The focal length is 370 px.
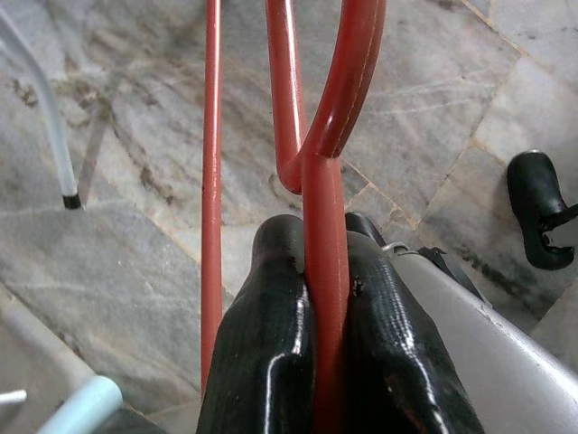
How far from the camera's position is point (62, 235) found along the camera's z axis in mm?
686

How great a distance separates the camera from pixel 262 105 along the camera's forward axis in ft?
2.059

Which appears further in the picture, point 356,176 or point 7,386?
point 7,386

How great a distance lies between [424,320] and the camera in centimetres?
6.0

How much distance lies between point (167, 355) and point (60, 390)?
0.242m

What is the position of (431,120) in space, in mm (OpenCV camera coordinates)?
(232, -164, 605)

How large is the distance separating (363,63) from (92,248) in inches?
29.07

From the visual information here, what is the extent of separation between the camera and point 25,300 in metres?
0.709

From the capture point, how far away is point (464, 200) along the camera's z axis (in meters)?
0.611

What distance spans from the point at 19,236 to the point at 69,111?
0.857 ft

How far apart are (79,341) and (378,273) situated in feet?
2.638

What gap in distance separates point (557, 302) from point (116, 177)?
2.641 feet

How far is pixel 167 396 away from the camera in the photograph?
69.6 centimetres

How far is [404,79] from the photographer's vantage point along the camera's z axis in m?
0.602

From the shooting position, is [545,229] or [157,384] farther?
[157,384]

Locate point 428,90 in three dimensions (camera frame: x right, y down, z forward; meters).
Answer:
(0.226, -0.213, 0.601)

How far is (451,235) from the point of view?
2.030 feet

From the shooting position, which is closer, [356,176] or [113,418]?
[356,176]

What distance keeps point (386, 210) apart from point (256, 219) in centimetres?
22.6

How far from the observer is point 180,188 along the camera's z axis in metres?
0.654

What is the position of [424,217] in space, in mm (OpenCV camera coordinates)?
(226, -3, 619)
